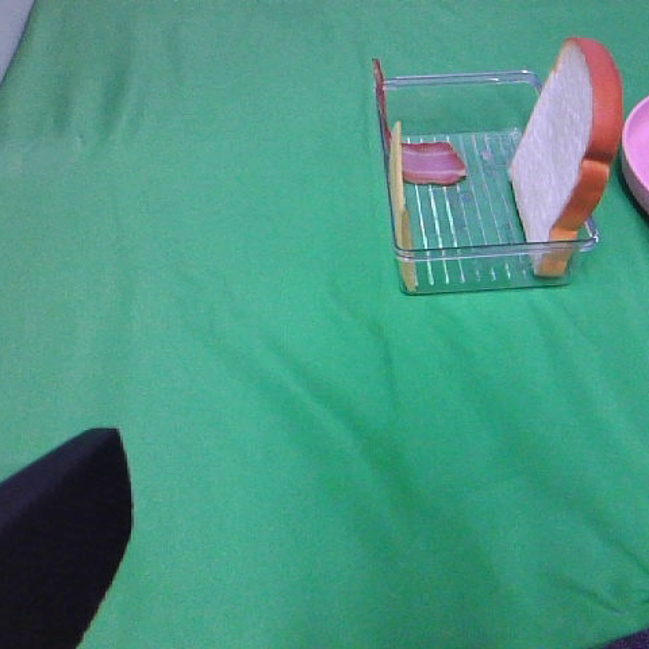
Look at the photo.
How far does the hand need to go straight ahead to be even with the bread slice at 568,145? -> Approximately 32.0 cm.
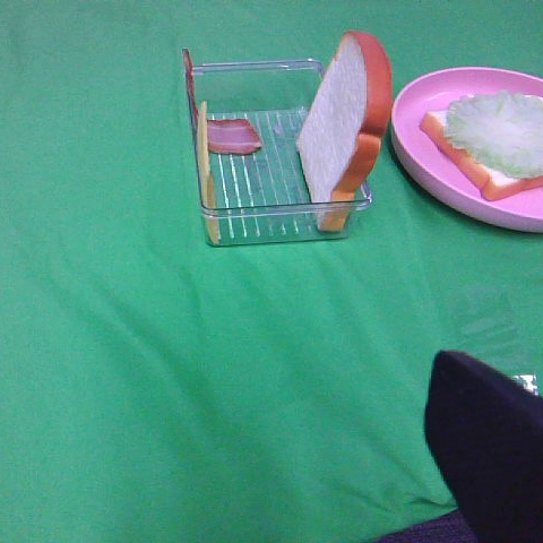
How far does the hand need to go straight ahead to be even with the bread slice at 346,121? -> Approximately 32.0 cm.
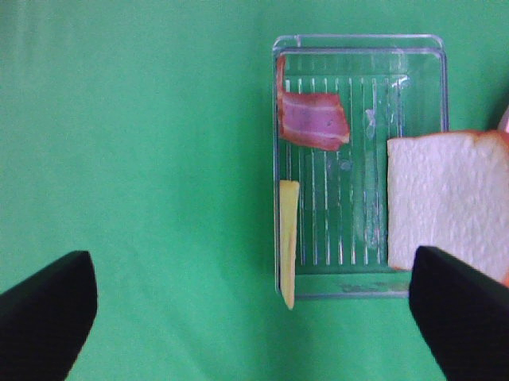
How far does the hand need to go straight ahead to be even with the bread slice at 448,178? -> Approximately 14.5 cm.
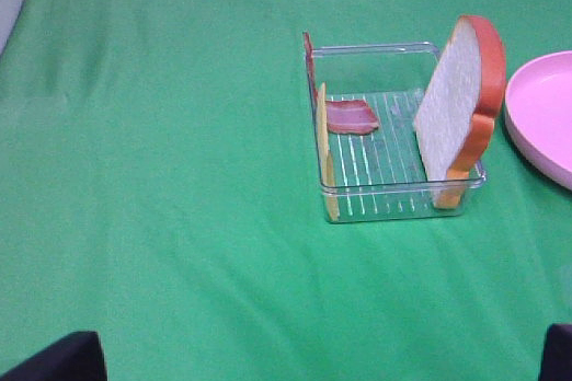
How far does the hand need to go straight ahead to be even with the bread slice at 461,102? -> Approximately 32.0 cm.
